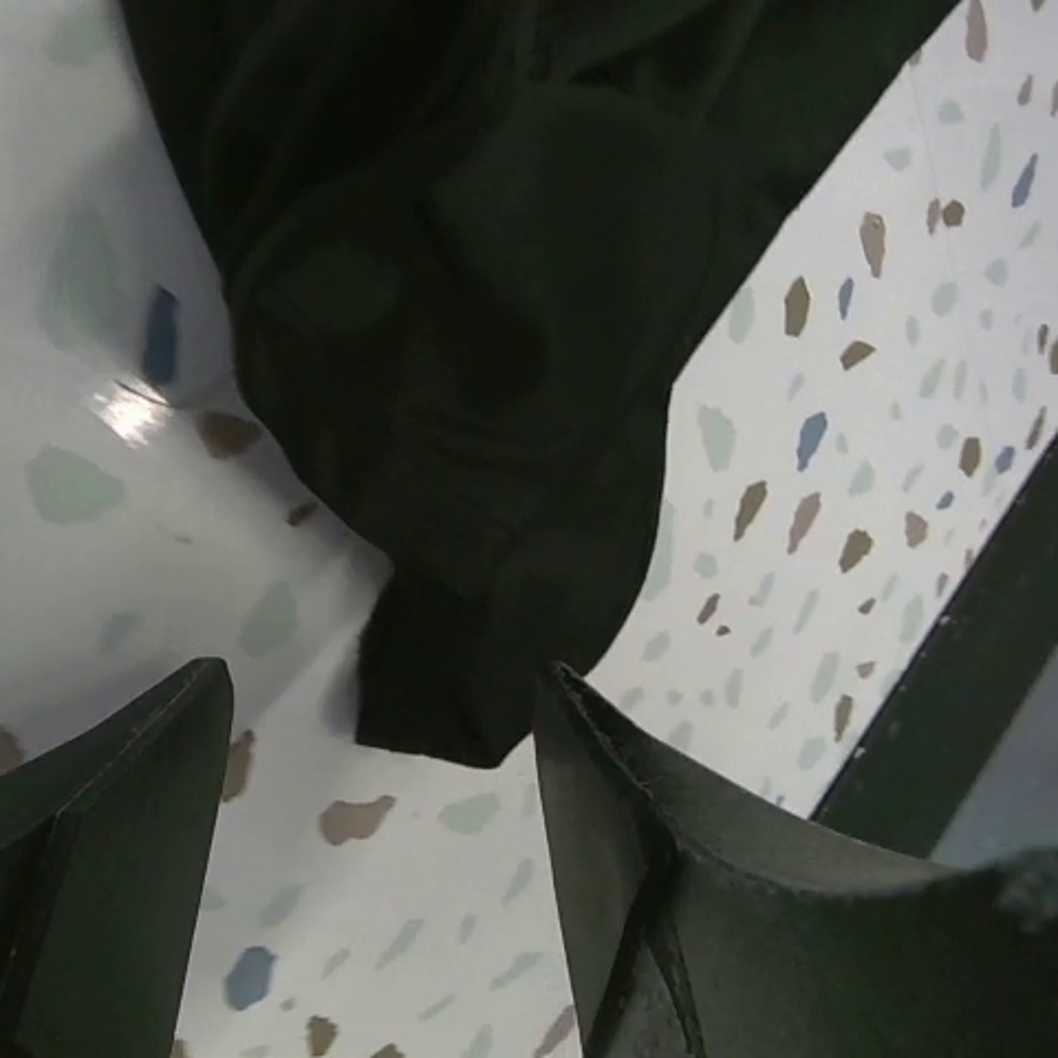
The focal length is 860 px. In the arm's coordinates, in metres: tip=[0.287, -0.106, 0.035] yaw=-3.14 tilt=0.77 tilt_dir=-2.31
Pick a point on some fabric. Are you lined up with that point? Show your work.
Fabric: pixel (468, 386)
Going straight down, the gripper lands at: (303, 621)
Error right in the picture ~ 0.017 m
Error up in the picture ~ 0.049 m
Picture right, in the arm's axes = (cos(yaw), sin(yaw)) = (cos(-3.14), sin(-3.14)) = (-1.000, -0.002)
Picture up, in the arm's axes = (-sin(yaw), cos(yaw)) = (0.002, -1.000)
Move = error right * picture right + error up * picture up = 0.017 * (-1.000, -0.002) + 0.049 * (0.002, -1.000) = (-0.017, -0.049) m
Target = tip + move = (0.287, -0.106) + (-0.017, -0.049) = (0.270, -0.155) m
Distance to move = sqrt((-0.017)**2 + (-0.049)**2) = 0.052 m
Lined up (within 0.02 m)? 0.052 >= 0.02, so no
